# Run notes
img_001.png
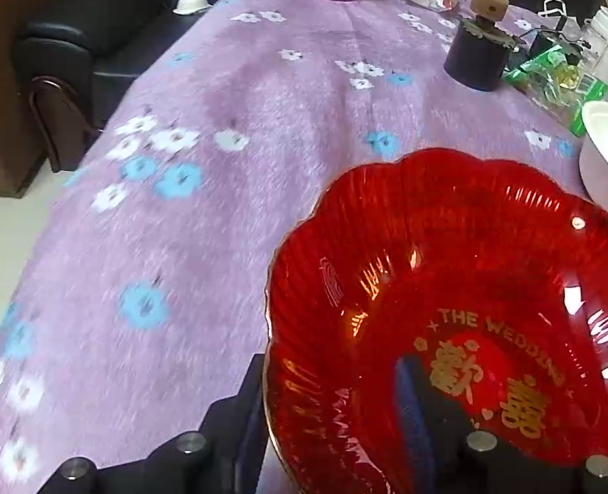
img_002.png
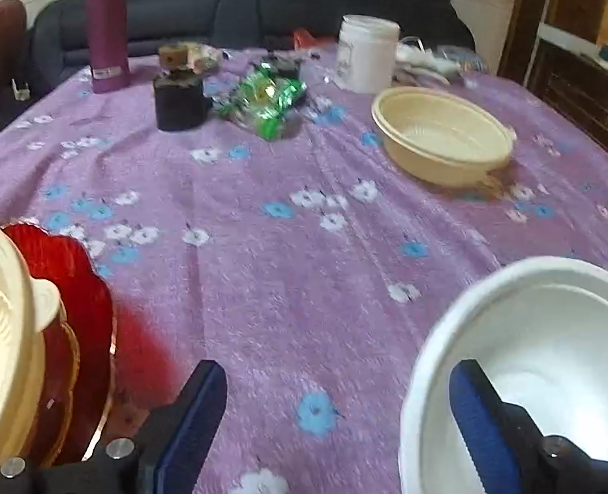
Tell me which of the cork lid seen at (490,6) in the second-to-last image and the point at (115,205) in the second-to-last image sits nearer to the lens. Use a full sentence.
From the camera's viewpoint, the closer of the cork lid seen at (490,6) in the second-to-last image and the point at (115,205) in the second-to-last image is the point at (115,205) in the second-to-last image.
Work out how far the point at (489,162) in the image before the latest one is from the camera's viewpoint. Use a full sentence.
The distance between the lens and the point at (489,162) in the image before the latest one is 181 millimeters.
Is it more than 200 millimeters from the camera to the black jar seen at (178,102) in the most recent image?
Yes
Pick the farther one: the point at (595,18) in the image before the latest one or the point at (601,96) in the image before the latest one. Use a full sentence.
Between the point at (595,18) in the image before the latest one and the point at (601,96) in the image before the latest one, the greater distance from the camera belongs to the point at (595,18) in the image before the latest one.
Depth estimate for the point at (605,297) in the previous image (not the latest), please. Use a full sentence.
The distance between the lens and the point at (605,297) in the previous image (not the latest) is 166 millimeters.
